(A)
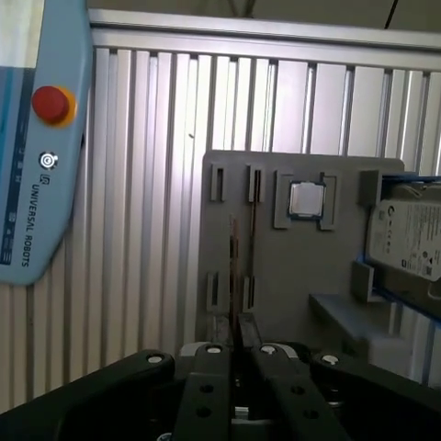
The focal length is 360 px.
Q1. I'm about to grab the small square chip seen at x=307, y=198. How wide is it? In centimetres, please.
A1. about 3.3 cm

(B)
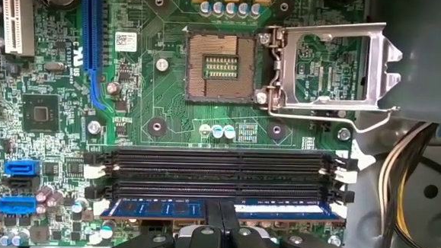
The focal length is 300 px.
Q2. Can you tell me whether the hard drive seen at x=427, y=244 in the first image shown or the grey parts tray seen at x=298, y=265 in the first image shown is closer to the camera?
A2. the hard drive

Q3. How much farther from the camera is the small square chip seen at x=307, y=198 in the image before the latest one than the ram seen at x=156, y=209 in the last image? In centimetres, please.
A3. 18.3 cm

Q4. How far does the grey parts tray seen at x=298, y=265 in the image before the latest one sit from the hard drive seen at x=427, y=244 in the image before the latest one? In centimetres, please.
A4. about 12.7 cm

